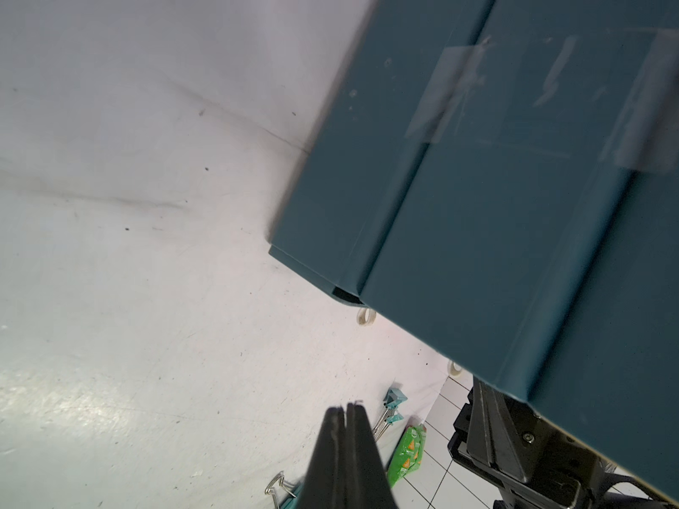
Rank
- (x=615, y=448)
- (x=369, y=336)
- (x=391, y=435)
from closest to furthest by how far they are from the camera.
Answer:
(x=615, y=448), (x=369, y=336), (x=391, y=435)

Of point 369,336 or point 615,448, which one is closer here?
point 615,448

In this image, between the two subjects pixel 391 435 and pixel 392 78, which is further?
pixel 391 435

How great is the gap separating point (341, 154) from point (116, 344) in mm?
148

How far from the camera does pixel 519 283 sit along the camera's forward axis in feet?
0.323

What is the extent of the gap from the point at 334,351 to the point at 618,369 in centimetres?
23.8

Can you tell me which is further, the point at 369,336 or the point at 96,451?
the point at 369,336

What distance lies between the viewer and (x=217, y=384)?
0.641 feet

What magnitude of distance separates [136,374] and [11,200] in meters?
0.094

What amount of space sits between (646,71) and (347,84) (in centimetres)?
13.3

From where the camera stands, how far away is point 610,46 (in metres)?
0.103

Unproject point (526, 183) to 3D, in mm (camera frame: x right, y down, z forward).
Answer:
(69, -24, 106)

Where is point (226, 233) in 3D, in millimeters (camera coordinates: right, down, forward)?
(-64, -11, 163)

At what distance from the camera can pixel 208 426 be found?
20.2 centimetres

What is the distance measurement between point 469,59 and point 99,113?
0.157 meters

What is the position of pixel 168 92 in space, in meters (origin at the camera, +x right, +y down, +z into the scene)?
(-0.072, -0.064, 0.121)

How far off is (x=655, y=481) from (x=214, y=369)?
0.202m

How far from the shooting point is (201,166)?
14.1cm

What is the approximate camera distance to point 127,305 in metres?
0.137

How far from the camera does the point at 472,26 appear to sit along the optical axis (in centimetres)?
13.8

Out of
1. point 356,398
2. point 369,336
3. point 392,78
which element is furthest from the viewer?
point 356,398

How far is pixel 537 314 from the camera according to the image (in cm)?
9.3

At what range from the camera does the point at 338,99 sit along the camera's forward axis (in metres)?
0.178
